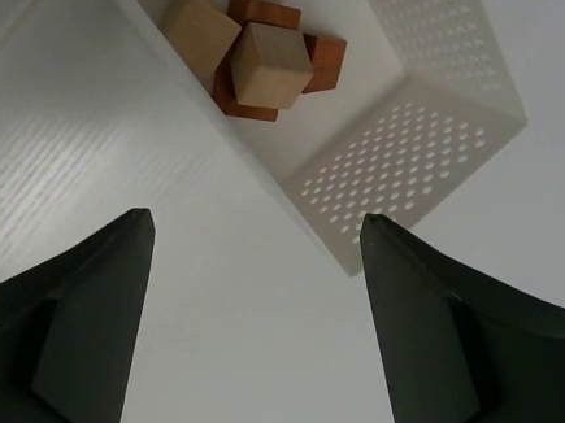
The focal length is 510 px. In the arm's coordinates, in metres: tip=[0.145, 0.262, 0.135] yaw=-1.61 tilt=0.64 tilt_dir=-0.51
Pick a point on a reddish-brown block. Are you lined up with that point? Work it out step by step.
Reddish-brown block: at (325, 51)
Where the gripper would land if it went straight down: (165, 120)
Error right in the image: about 0.089 m
Error up in the image: about 0.038 m
Image right, in the arm's axes = (cos(yaw), sin(yaw)) = (cos(-1.61), sin(-1.61)) = (-0.039, -0.999)
Image up, in the arm's axes = (-sin(yaw), cos(yaw)) = (0.999, -0.039)
Move = error right * image right + error up * image up = 0.089 * (-0.039, -0.999) + 0.038 * (0.999, -0.039) = (0.034, -0.090) m
New position = tip + move = (0.145, 0.262) + (0.034, -0.090) = (0.179, 0.172) m
Length of the move = sqrt(0.034^2 + (-0.090)^2) = 0.096 m
Lined up (within 0.02 m)? 0.096 >= 0.02, so no
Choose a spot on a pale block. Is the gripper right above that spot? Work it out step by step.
Pale block: at (270, 61)
Where the gripper would land if it went straight down: (165, 120)
Error right in the image: about 0.043 m
Error up in the image: about 0.037 m
Image right, in the arm's axes = (cos(yaw), sin(yaw)) = (cos(-1.61), sin(-1.61)) = (-0.039, -0.999)
Image up, in the arm's axes = (-sin(yaw), cos(yaw)) = (0.999, -0.039)
Move = error right * image right + error up * image up = 0.043 * (-0.039, -0.999) + 0.037 * (0.999, -0.039) = (0.035, -0.044) m
New position = tip + move = (0.145, 0.262) + (0.035, -0.044) = (0.180, 0.218) m
Length of the move = sqrt(0.035^2 + (-0.044)^2) = 0.056 m
Lined up (within 0.02 m)? 0.056 >= 0.02, so no
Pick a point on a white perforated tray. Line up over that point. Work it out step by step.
White perforated tray: at (424, 107)
Where the gripper would land if it went straight down: (165, 120)
Error right in the image: about 0.150 m
Error up in the image: about 0.004 m
Image right, in the arm's axes = (cos(yaw), sin(yaw)) = (cos(-1.61), sin(-1.61)) = (-0.039, -0.999)
Image up, in the arm's axes = (-sin(yaw), cos(yaw)) = (0.999, -0.039)
Move = error right * image right + error up * image up = 0.150 * (-0.039, -0.999) + 0.004 * (0.999, -0.039) = (-0.002, -0.150) m
New position = tip + move = (0.145, 0.262) + (-0.002, -0.150) = (0.143, 0.112) m
Length of the move = sqrt((-0.002)^2 + (-0.150)^2) = 0.150 m
Lined up before moving (within 0.02 m)? 0.150 >= 0.02, so no
